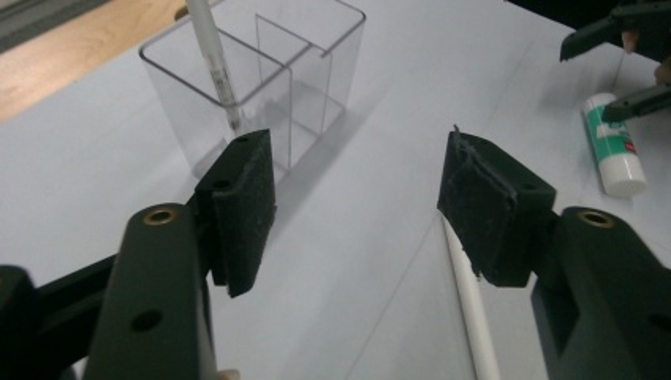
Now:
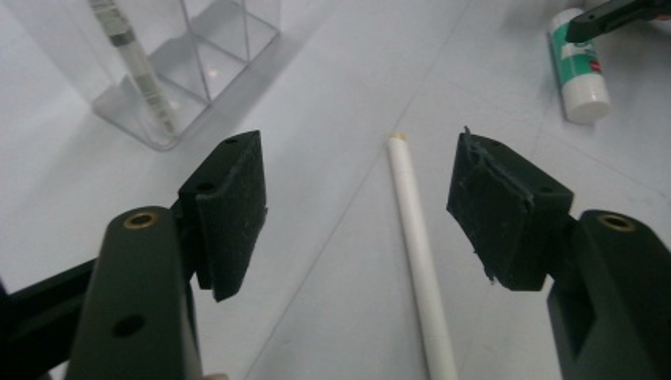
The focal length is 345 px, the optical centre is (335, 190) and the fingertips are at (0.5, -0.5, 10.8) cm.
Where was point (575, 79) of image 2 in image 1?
[611, 158]
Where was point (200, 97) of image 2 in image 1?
[281, 165]
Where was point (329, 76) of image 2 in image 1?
[389, 149]
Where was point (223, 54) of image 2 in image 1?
[300, 128]
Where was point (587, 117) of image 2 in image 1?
[625, 193]
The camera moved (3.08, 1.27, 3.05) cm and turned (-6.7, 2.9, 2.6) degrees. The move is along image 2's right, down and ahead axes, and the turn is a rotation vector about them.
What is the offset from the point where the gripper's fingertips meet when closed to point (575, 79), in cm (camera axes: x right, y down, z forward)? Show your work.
Match in image 1: (611, 158)
Lens distortion: small
With the camera's turn undone = (611, 158) rotated by (6.7, -2.9, -2.6) degrees = (586, 107)
Shift in y = 107 − 79 = 28 px
Pixels from centre = 107 − 190 = -83 px
Depth = (focal length × move down − pixels from centre × move ahead) ÷ shift = (345 × 1.27 − (-83) × 3.05) ÷ 28 = (438.15 − (-253.15)) ÷ 28 = 691.3 ÷ 28 = 24.7 cm
Right of the camera ≈ 17.4 cm
Down from the camera ≈ -8.0 cm
From the fingertips = (right, down, depth) − fingertips = (17.4, -8.0, 24.7) − (0.5, -0.5, 10.8) = (16.9, -7.5, 13.9) cm
Would closing now pinch that exact spot? no
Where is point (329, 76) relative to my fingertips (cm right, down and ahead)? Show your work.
Match in image 1: (389, 149)
Lens distortion: small
With the camera's turn undone = (389, 149) rotated by (6.7, -2.9, -2.6) degrees = (369, 106)
Shift in x = 369 − 329 = 40 px
Pixels from centre = 369 − 335 = 34 px
Depth = (focal length × move right − pixels from centre × move ahead) ÷ shift = (345 × 3.08 − 34 × 3.05) ÷ 40 = (1062.6 − 103.7) ÷ 40 = 958.9 ÷ 40 = 24.0 cm
Right of the camera = (x − centre x) × depth ÷ focal length = (329 − 335) × 24.0 ÷ 345 = -0.4 cm
Down from the camera = (y − centre y) × depth ÷ focal length = (76 − 190) × 24.0 ÷ 345 = -7.9 cm
From the fingertips = (right, down, depth) − fingertips = (-0.4, -7.9, 24.0) − (0.5, -0.5, 10.8) = (-0.9, -7.4, 13.2) cm
Would closing now pinch that exact spot? no
